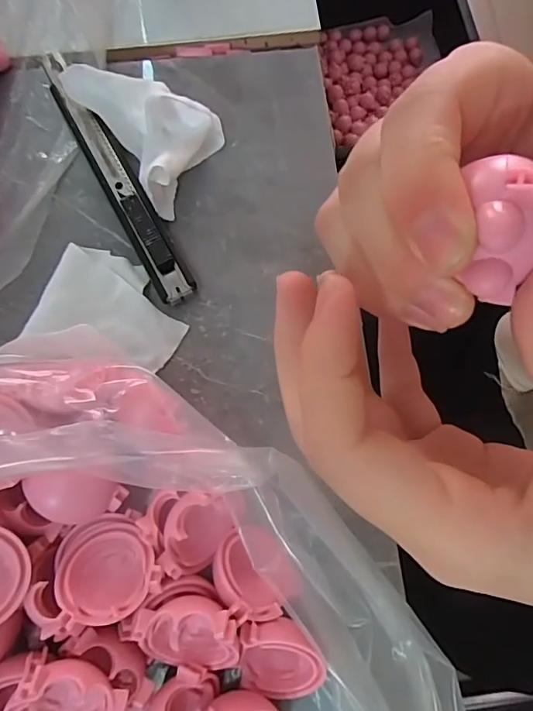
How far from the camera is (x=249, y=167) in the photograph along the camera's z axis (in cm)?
21.3

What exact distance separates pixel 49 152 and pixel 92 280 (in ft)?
0.225

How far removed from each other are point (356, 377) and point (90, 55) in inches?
8.49

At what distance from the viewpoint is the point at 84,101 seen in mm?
205

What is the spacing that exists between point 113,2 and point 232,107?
83 mm

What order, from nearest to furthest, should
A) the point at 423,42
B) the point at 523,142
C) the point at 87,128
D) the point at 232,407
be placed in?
the point at 523,142 < the point at 232,407 < the point at 87,128 < the point at 423,42

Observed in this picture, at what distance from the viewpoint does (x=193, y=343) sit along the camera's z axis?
0.632 ft

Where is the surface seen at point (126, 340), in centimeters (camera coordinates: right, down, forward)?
(-5.5, -0.6, 19.0)

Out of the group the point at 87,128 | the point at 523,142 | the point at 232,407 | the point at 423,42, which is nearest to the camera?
the point at 523,142

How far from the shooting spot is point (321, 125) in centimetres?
22.0

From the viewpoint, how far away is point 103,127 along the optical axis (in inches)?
8.18

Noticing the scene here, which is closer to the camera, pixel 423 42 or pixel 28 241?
pixel 28 241

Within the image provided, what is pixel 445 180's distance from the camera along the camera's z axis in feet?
0.322

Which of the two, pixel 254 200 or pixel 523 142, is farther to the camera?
pixel 254 200

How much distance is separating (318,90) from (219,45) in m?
0.053

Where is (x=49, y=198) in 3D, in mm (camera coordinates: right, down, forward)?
(-94, -68, 208)

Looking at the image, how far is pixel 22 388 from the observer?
0.476 feet

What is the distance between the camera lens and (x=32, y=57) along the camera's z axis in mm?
226

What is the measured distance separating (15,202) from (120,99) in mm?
63

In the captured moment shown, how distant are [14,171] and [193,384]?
125mm

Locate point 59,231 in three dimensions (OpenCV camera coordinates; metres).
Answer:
(-0.088, -0.053, 0.205)

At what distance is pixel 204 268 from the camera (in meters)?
0.201
